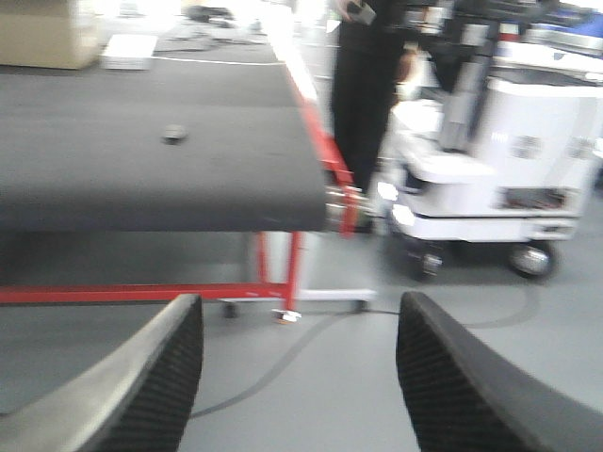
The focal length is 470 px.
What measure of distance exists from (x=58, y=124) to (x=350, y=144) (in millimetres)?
1306

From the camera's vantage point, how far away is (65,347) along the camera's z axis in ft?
4.941

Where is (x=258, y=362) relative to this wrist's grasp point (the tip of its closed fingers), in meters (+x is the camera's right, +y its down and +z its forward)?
(-0.122, 0.396, 1.205)

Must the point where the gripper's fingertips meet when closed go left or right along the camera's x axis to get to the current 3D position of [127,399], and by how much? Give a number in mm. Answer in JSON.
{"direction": "left", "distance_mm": 26}

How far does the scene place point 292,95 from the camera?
4.868 ft

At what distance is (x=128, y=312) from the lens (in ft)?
5.515

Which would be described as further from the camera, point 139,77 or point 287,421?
point 139,77

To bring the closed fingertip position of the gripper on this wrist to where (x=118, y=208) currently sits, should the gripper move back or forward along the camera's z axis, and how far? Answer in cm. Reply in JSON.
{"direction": "forward", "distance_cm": 67.3}

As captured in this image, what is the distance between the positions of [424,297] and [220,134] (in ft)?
3.312

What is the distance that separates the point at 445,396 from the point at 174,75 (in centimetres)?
167.7

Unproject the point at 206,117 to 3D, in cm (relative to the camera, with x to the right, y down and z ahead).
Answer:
(-24.3, -24.4, 119.5)

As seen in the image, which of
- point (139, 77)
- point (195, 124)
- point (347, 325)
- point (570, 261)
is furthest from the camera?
point (570, 261)

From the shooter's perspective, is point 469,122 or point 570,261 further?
point 570,261

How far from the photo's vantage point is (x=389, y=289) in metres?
1.947

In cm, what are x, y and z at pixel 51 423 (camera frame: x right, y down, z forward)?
(-3.4, 2.9, 6.4)

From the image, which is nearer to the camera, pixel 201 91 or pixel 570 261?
pixel 201 91

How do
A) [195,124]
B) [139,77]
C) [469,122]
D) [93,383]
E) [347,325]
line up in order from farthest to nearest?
[469,122] > [347,325] > [139,77] > [195,124] > [93,383]

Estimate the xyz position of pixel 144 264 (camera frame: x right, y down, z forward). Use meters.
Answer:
(-0.654, 0.217, 1.947)

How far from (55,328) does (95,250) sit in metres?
0.494

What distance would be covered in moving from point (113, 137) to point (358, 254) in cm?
138.6

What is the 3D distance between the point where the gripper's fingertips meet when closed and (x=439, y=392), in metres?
0.039

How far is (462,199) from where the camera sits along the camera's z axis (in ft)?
6.059

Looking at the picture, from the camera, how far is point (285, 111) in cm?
129.9

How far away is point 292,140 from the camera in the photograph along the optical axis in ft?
3.519

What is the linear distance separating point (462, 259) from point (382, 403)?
1.089m

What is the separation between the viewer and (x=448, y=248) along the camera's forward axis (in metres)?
2.316

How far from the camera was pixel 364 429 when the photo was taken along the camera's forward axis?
1.334 meters
